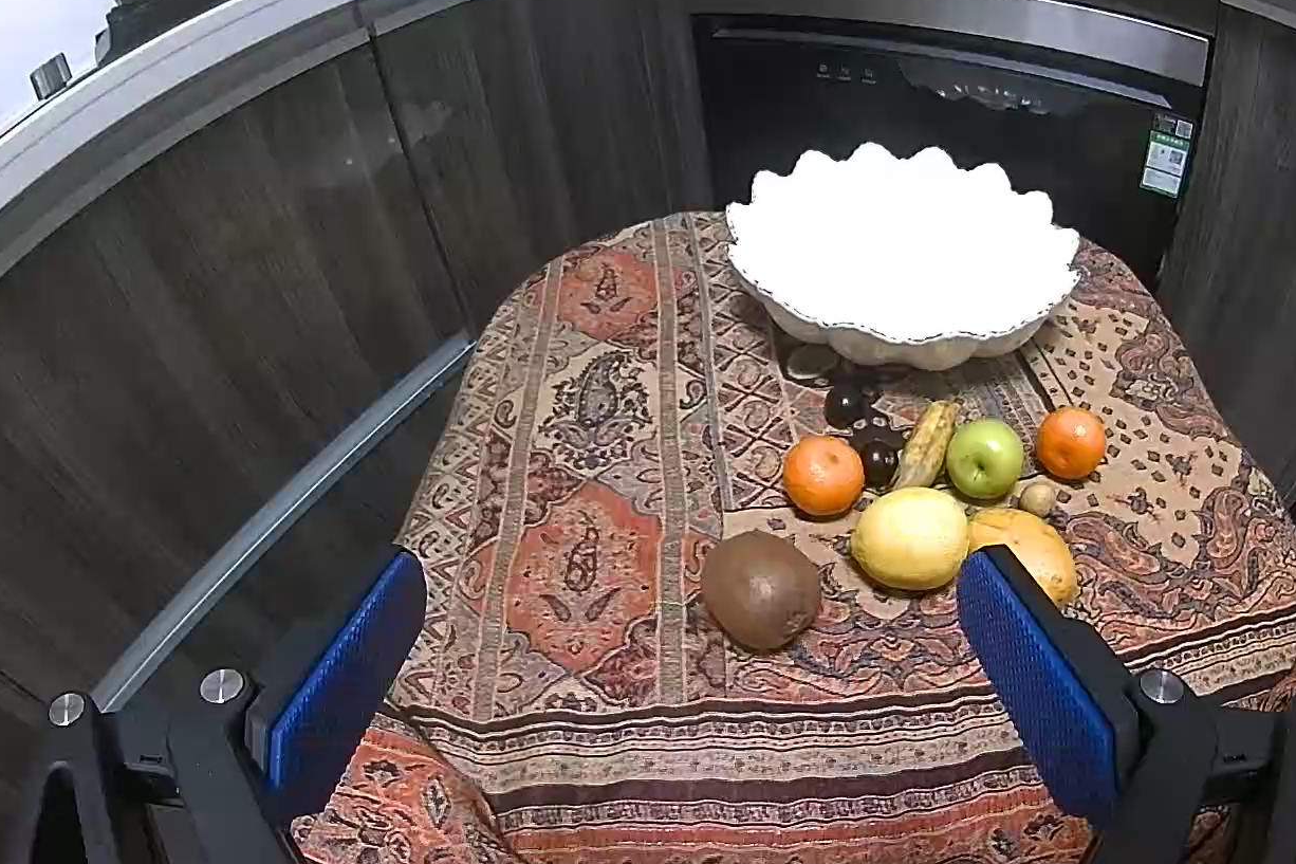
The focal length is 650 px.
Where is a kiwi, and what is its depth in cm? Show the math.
Position in the image: (760, 588)
Opposite edges: (720, 627), (797, 550)
Apparent size = sqrt((797 - 720)**2 + (627 - 550)**2) = 109 px
Actual size ~ 5.4 cm
Distance = focal length * actual size / apparent size = 650 * 5.4 / 109 = 32.2 cm
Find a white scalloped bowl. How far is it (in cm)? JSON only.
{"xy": [937, 273], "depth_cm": 53.4}
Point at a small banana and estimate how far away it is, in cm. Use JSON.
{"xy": [924, 455], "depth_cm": 36.8}
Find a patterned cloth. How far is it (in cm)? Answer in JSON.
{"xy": [590, 798], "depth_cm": 25.9}
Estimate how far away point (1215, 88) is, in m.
0.430
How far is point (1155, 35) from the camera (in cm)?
43.7
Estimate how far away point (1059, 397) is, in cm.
41.6
